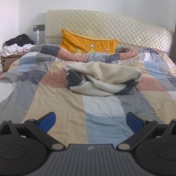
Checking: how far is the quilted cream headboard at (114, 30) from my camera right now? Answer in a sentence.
The range from the camera to the quilted cream headboard at (114, 30) is 1.254 m.

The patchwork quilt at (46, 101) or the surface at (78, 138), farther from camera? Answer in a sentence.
In this photo, of the patchwork quilt at (46, 101) and the surface at (78, 138), the more distant one is the patchwork quilt at (46, 101).

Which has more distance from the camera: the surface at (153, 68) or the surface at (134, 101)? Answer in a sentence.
Comparing the surface at (134, 101) with the surface at (153, 68), the object at greater depth is the surface at (153, 68).

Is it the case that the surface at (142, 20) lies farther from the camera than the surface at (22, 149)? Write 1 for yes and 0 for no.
1

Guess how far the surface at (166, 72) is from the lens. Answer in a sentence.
Seen from the camera, the surface at (166, 72) lies at a depth of 0.910 m.

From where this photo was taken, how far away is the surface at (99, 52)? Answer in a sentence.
The surface at (99, 52) has a depth from the camera of 1.131 m.

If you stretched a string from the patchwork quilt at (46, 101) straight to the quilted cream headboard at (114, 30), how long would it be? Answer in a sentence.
The 3D distance between the patchwork quilt at (46, 101) and the quilted cream headboard at (114, 30) comes to 1.217 m.

